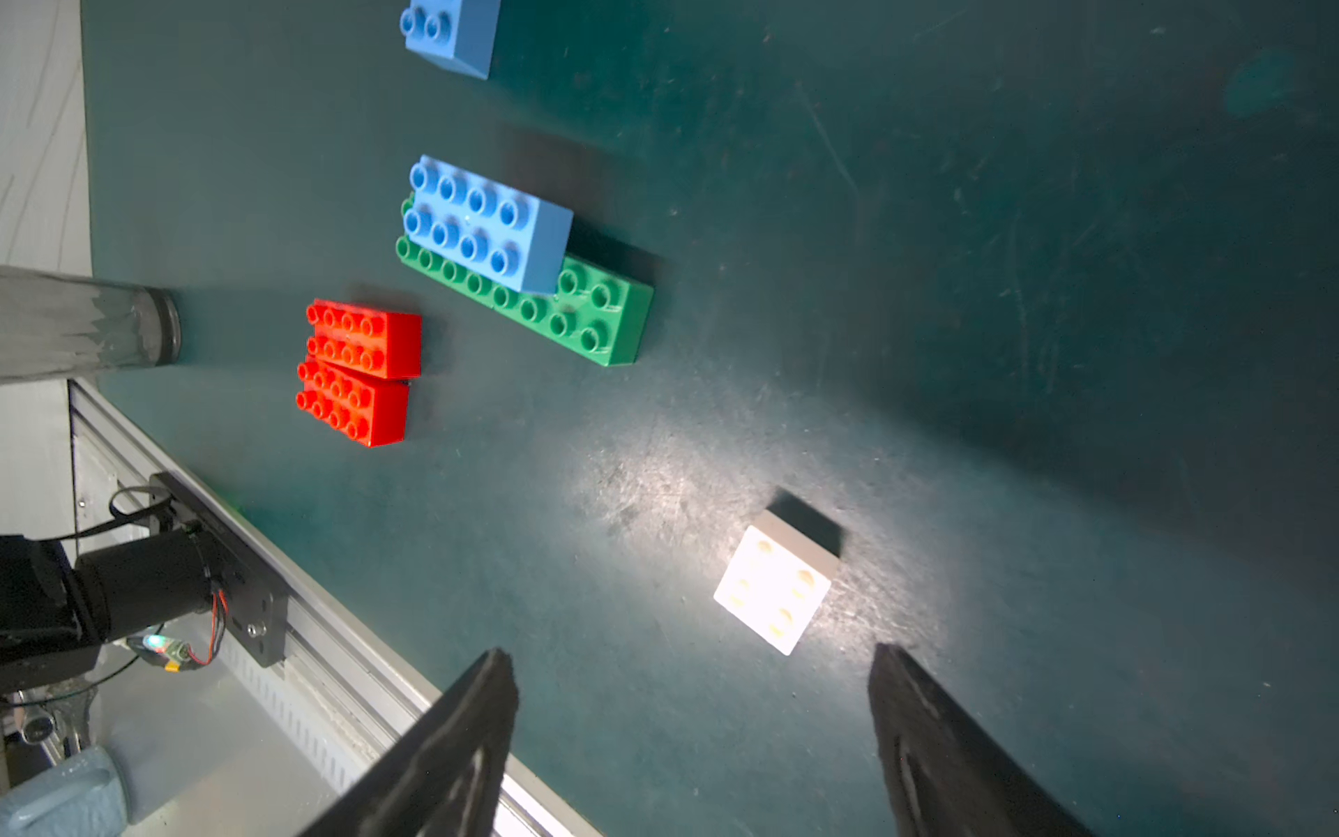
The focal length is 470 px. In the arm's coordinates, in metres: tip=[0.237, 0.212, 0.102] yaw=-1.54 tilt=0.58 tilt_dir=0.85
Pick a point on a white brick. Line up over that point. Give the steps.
White brick: at (775, 586)
Where the gripper would land: (770, 554)
Error right in the image ≈ 0.002 m
Error up in the image ≈ -0.010 m
Image right, in the arm's axes = (cos(yaw), sin(yaw)) = (cos(-1.54), sin(-1.54)) = (0.031, -1.000)
Image up, in the arm's axes = (-sin(yaw), cos(yaw)) = (1.000, 0.031)
Move = error right × image right + error up × image up = 0.002 × (0.031, -1.000) + (-0.010) × (1.000, 0.031) = (-0.010, -0.002) m
New position = tip + move = (0.237, 0.212) + (-0.010, -0.002) = (0.227, 0.210) m
Distance to move = √((-0.010)² + (-0.002)²) = 0.010 m
Lined up before moving (within 0.02 m)? 0.010 < 0.02, so yes
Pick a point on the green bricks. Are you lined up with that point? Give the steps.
Green bricks: at (602, 311)
Where the gripper would land: (770, 554)
Error right in the image ≈ -0.068 m
Error up in the image ≈ 0.082 m
Image right, in the arm's axes = (cos(yaw), sin(yaw)) = (cos(-1.54), sin(-1.54)) = (0.031, -1.000)
Image up, in the arm's axes = (-sin(yaw), cos(yaw)) = (1.000, 0.031)
Move = error right × image right + error up × image up = -0.068 × (0.031, -1.000) + 0.082 × (1.000, 0.031) = (0.080, 0.071) m
New position = tip + move = (0.237, 0.212) + (0.080, 0.071) = (0.317, 0.283) m
Distance to move = √(0.080² + 0.071²) = 0.107 m
Lined up (within 0.02 m)? 0.107 ≥ 0.02, so no
